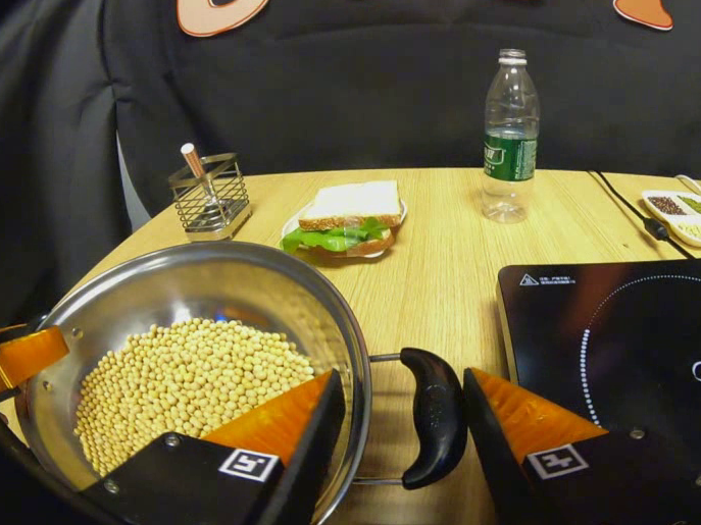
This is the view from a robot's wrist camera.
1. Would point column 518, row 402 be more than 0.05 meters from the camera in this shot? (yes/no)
Yes.
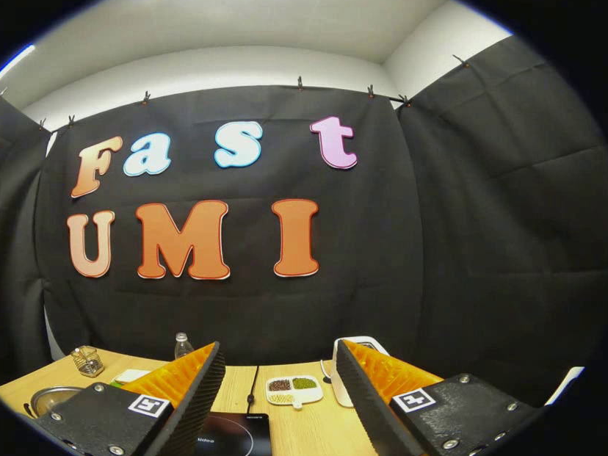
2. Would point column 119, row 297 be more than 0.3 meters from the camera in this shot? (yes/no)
Yes.
